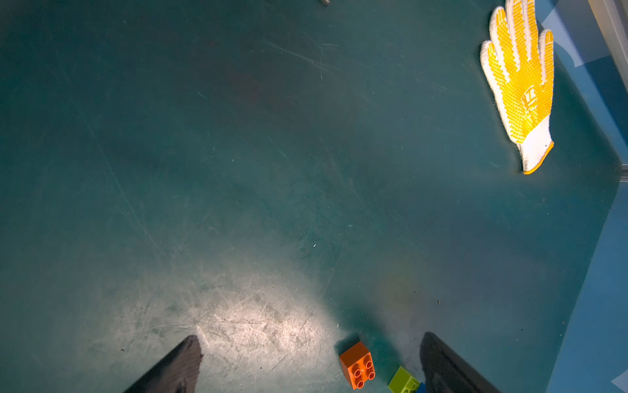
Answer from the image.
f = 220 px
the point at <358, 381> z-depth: 24.8cm
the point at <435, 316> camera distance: 31.6cm
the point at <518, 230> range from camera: 37.1cm
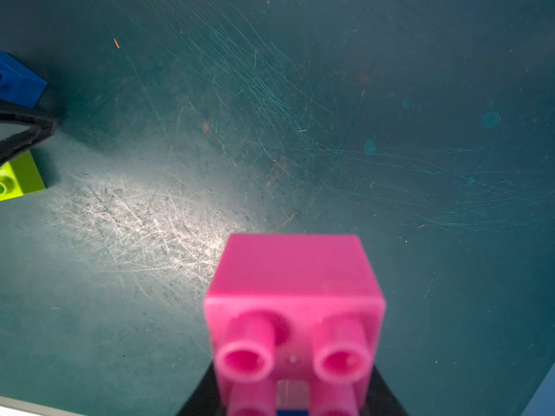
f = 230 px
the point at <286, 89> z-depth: 18.9cm
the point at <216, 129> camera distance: 19.0cm
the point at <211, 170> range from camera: 19.7cm
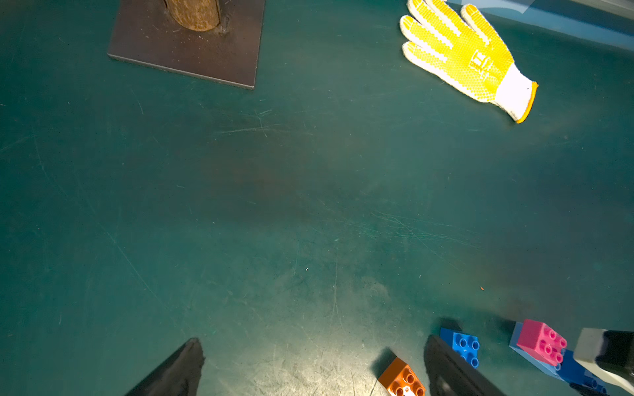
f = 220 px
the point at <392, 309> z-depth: 24.8cm
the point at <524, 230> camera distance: 30.3cm
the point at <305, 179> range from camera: 25.0cm
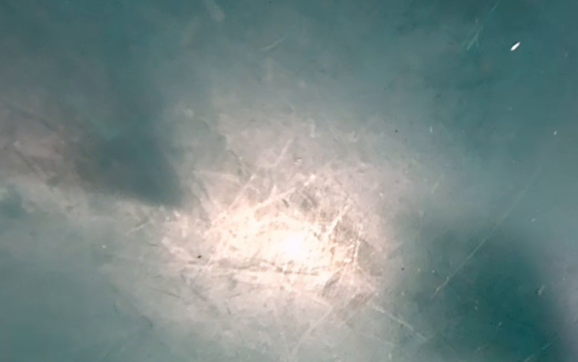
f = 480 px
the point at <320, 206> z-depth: 13.9cm
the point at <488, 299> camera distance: 16.8cm
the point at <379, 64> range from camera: 11.9cm
